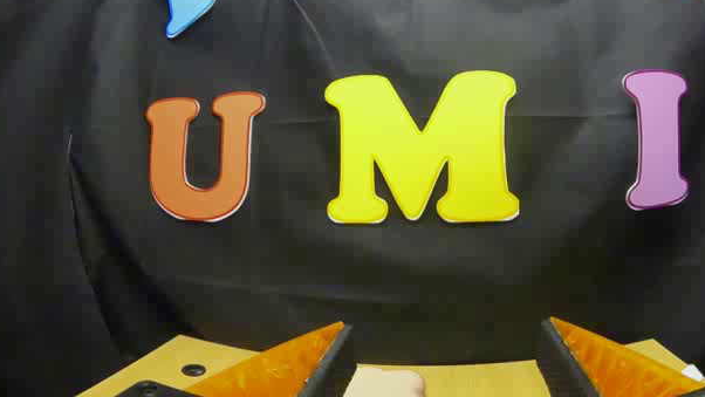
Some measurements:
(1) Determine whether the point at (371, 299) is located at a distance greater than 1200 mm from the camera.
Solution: no
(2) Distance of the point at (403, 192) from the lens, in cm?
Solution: about 66 cm
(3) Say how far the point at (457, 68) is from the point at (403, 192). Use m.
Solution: about 0.28 m
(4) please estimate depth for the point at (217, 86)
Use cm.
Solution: about 73 cm
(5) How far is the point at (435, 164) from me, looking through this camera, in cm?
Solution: about 64 cm
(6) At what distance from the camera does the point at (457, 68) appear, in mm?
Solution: about 611 mm
